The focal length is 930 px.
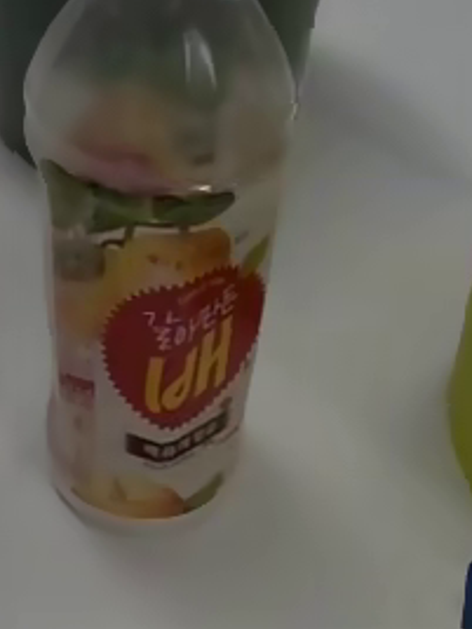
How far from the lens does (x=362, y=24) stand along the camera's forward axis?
0.599m

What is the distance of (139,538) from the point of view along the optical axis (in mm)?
305

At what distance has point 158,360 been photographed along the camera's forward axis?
9.70 inches

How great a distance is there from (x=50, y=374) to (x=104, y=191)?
155 mm

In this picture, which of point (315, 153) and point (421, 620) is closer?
point (421, 620)

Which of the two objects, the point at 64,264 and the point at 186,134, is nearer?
the point at 186,134

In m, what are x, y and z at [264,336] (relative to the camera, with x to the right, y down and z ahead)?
(0.011, 0.009, 0.385)

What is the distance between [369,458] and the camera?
34.5cm

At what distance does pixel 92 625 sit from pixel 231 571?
49mm

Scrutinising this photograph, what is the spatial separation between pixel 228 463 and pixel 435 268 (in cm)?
17.1

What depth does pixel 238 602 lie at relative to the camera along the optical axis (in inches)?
11.54

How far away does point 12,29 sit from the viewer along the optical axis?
0.397 m

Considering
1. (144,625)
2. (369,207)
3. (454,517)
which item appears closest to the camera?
(144,625)

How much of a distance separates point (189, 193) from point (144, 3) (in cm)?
4.3

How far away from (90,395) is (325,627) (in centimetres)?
10.6

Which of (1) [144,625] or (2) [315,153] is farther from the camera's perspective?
(2) [315,153]

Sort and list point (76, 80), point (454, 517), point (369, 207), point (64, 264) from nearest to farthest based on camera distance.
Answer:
point (76, 80) → point (64, 264) → point (454, 517) → point (369, 207)

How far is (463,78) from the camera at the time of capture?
560 millimetres

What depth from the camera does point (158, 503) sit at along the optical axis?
0.289 meters

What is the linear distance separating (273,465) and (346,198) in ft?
0.570

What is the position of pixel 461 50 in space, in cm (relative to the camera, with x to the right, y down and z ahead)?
(13.5, -16.0, 58.4)

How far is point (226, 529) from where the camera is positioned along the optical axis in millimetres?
313

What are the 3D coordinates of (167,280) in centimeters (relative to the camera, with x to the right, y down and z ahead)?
(-1.7, -0.8, 22.8)
